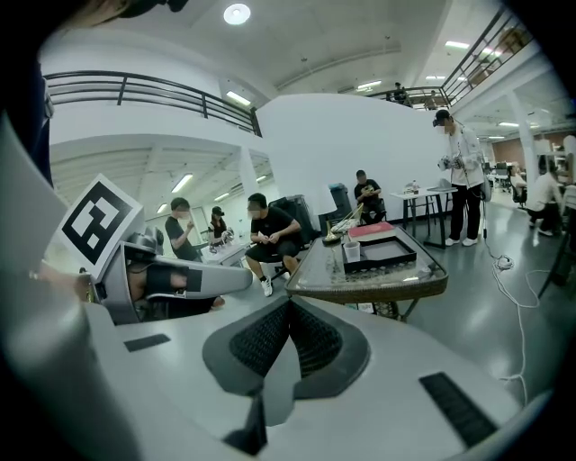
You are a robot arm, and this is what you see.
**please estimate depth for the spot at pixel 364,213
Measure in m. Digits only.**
2.27

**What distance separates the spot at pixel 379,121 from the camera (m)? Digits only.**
2.02

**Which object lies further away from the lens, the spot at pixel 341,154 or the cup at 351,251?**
spot at pixel 341,154

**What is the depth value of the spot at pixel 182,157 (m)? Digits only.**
2.21

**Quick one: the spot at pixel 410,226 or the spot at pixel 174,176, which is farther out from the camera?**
spot at pixel 174,176

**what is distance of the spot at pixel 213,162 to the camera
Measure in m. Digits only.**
3.14

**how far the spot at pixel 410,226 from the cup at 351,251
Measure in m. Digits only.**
2.68

